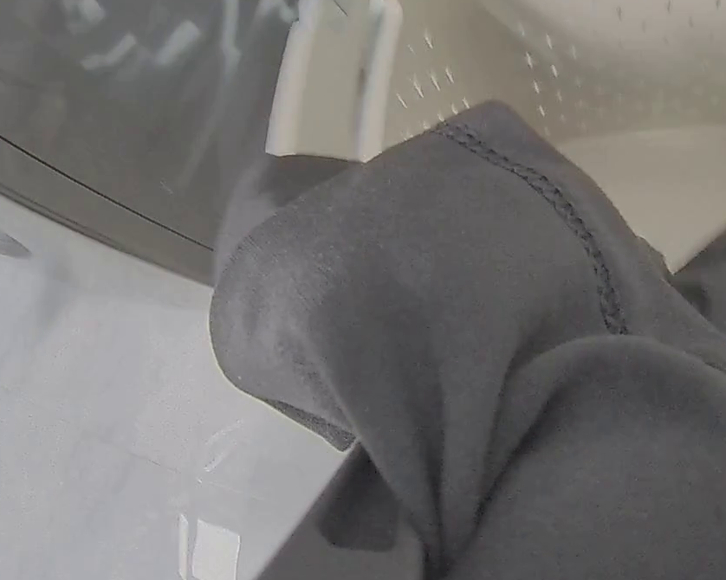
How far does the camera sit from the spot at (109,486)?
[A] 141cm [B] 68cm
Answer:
[B] 68cm
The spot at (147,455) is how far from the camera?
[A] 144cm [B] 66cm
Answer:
[B] 66cm
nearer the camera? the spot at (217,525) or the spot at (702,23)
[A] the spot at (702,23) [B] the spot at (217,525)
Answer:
[A] the spot at (702,23)
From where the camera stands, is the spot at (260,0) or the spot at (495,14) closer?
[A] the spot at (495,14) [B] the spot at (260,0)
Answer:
[A] the spot at (495,14)
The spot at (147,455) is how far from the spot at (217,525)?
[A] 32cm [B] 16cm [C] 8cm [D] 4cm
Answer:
[B] 16cm
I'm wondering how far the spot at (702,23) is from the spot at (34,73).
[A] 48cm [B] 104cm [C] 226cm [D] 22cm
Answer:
[A] 48cm
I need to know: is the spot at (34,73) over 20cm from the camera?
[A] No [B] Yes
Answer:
[B] Yes
